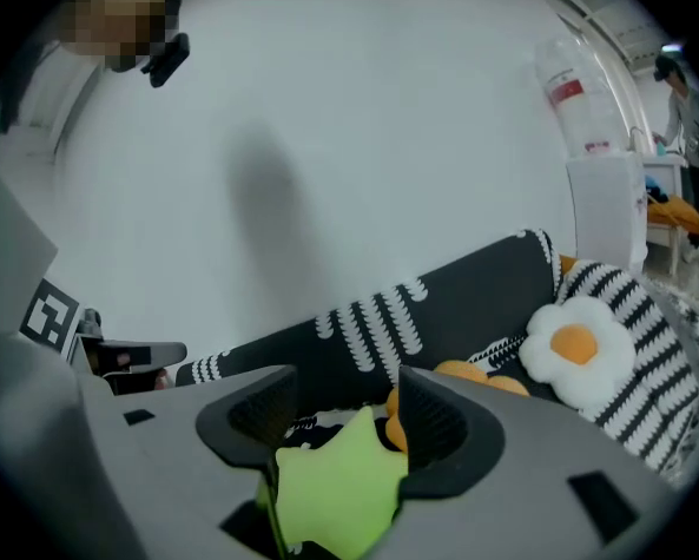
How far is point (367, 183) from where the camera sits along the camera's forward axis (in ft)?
1.391

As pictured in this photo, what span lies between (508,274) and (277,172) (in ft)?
2.278

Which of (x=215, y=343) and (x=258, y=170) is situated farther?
(x=215, y=343)

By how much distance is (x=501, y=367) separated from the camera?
0.380 meters

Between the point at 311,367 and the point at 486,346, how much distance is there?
51.0cm

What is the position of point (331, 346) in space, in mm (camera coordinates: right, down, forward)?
(-48, 178, 467)

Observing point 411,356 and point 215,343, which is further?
point 215,343

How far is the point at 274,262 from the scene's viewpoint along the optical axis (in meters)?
0.479

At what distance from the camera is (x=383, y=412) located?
42.8 centimetres

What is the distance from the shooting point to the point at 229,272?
0.486m

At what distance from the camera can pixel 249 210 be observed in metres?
0.438

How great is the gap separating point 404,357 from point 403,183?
1.505 feet

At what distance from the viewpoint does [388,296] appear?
46.8 cm

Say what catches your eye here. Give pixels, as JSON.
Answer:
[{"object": "star", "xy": [337, 482]}]

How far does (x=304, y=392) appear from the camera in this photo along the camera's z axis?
491 mm

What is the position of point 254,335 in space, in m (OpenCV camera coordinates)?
(-0.316, 0.184, 0.540)

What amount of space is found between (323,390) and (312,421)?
0.407 feet

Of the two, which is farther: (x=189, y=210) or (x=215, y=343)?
(x=215, y=343)
